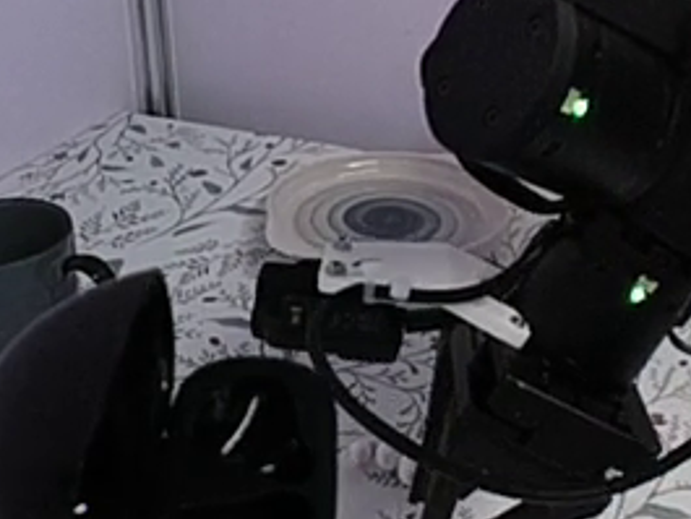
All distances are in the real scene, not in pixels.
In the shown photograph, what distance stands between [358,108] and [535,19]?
2.112 ft

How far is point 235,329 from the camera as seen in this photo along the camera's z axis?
1.864 ft

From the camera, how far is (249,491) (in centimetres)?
9.6

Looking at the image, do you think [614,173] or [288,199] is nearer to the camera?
[614,173]

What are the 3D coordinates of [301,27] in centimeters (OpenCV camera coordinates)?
(-4.2, -22.7, 85.3)

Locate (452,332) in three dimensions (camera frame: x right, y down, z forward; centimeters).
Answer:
(3.8, 2.6, 31.3)

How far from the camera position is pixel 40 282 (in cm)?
47.8

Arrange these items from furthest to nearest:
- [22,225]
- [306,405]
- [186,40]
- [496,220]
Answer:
[186,40] → [496,220] → [22,225] → [306,405]

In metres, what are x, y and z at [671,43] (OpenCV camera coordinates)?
(0.094, -0.059, 0.237)

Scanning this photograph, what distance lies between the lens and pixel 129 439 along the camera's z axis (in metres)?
0.088

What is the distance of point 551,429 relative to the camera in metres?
0.282

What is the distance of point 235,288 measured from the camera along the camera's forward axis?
61.2 centimetres

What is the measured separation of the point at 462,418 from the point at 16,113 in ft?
2.032

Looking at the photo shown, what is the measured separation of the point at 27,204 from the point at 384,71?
0.420 metres

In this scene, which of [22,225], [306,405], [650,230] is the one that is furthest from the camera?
[22,225]

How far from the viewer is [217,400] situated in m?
0.104

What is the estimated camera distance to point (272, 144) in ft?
2.741

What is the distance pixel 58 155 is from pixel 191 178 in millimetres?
153

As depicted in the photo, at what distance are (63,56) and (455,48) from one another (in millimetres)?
650

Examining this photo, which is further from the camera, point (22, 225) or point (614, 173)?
point (22, 225)

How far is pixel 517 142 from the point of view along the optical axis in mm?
230

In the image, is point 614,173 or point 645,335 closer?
point 614,173
